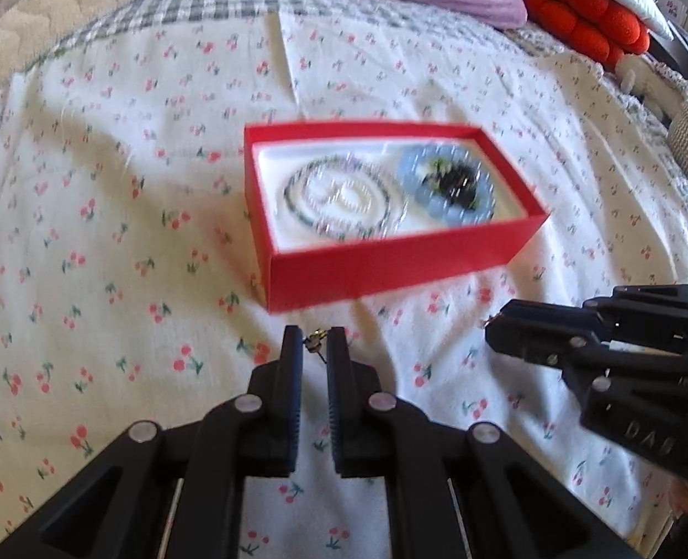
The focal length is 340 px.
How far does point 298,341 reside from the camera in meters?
0.112

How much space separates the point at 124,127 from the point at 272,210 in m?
0.152

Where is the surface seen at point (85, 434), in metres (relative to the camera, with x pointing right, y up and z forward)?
(-0.128, -0.084, 0.123)

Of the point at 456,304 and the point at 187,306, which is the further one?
the point at 456,304

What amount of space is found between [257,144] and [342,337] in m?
0.130

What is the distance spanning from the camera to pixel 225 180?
217 mm

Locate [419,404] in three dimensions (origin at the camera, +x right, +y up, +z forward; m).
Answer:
(0.042, -0.068, 0.174)

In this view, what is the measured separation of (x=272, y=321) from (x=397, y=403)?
0.354 ft

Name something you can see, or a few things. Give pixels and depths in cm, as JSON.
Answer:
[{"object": "red box", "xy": [382, 264], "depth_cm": 16.9}, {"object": "small gold earring", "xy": [314, 341], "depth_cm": 16.6}]

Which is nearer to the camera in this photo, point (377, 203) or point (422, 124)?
point (377, 203)

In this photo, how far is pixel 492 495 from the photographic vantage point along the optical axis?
0.052 metres

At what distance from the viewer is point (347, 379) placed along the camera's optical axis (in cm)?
9.2

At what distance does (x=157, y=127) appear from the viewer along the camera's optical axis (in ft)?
0.727

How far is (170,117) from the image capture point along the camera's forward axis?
231 mm

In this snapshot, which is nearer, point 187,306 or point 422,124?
point 187,306

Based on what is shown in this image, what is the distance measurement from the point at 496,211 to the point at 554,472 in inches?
6.89

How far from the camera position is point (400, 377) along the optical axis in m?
0.178

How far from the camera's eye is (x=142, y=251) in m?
0.173
